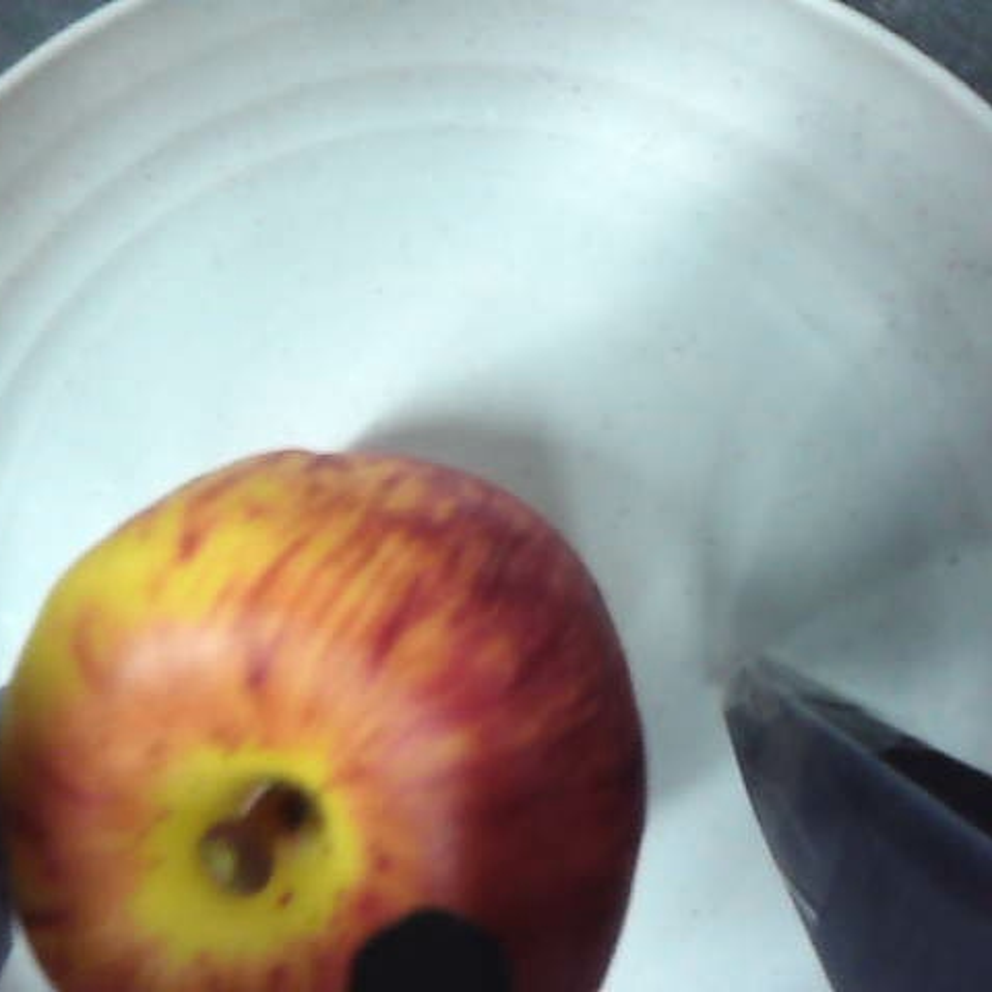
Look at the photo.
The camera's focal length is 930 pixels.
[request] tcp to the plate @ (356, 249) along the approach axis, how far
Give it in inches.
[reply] 1.2
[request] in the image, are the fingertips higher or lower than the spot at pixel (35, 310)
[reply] lower
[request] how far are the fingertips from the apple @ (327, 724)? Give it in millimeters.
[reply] 56
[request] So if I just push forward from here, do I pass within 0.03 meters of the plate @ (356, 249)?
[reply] nope
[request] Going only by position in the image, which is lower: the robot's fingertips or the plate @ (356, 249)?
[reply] the robot's fingertips
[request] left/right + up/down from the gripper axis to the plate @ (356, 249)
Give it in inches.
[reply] 0.3 to the left, 2.2 up
